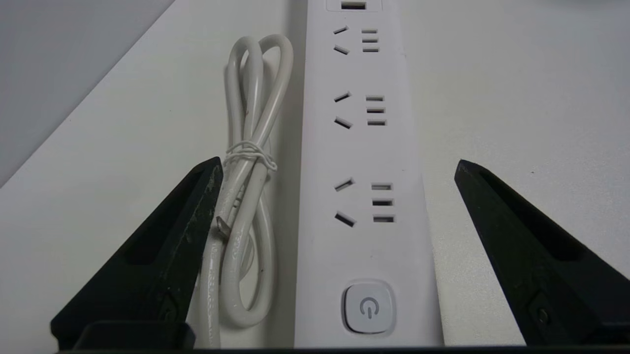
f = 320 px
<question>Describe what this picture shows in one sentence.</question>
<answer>A white power strip lies on a white surface beside its bundled white cable, with two black gripper fingers at the sides of the view.</answer>
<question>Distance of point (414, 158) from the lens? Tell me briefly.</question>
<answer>In camera coordinates, point (414, 158) has a depth of 126 mm.</answer>
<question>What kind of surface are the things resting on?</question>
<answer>A plain white surface</answer>
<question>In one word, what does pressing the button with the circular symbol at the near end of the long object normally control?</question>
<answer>Power</answer>
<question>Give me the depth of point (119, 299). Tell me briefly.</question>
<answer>Point (119, 299) is at a depth of 65 mm.</answer>
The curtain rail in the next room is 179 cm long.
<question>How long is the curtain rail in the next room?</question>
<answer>179 cm</answer>
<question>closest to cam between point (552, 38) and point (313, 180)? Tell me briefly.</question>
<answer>Measured from the camera, the closer of point (552, 38) and point (313, 180) is point (313, 180).</answer>
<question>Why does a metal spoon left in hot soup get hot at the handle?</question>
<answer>Metal conducts heat well, so heat travels from the soup up to the handle.</answer>
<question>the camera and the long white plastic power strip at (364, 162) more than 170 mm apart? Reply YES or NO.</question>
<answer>NO.</answer>
